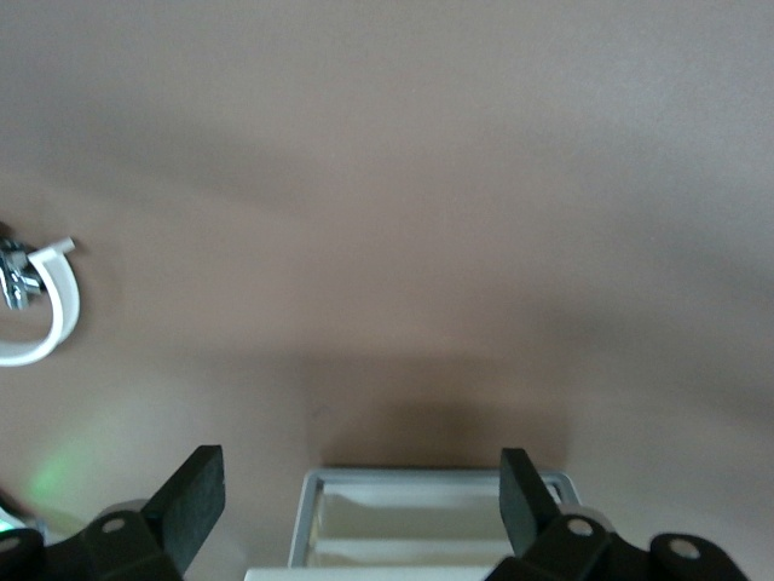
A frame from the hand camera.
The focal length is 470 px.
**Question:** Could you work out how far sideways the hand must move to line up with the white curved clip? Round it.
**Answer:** 27 centimeters left

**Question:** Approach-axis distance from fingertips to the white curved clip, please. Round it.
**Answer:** 23 centimeters

